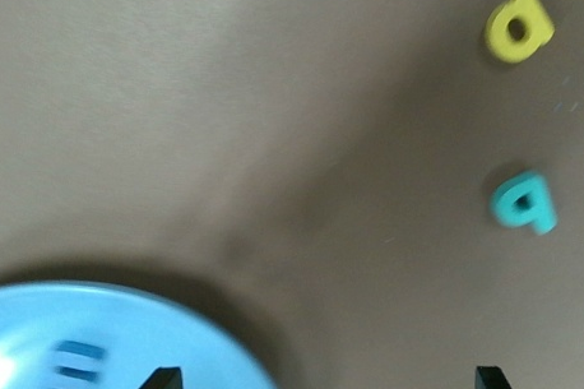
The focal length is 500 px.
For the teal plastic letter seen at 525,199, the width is 2.8 centimeters.
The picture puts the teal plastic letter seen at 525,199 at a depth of 24.5 centimeters.
